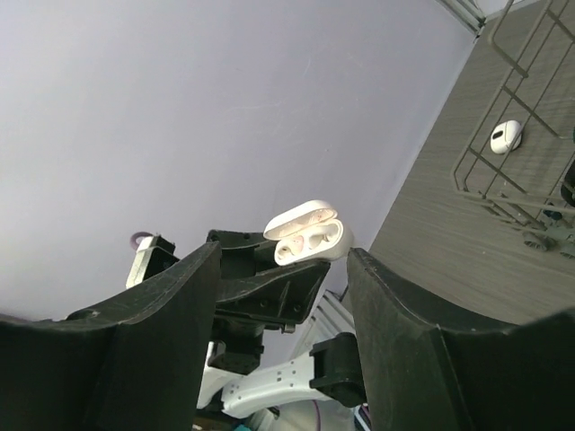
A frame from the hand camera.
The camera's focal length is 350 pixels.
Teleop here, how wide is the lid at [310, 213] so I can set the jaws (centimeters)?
Probably around 1.7 centimeters.
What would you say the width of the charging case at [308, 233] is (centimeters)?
It's about 3.9 centimeters across.
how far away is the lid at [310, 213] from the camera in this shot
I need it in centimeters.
It's about 24.8 centimeters away.
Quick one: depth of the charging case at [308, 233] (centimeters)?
Around 25.4 centimeters.
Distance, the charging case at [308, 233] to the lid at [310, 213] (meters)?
Around 0.016 meters.
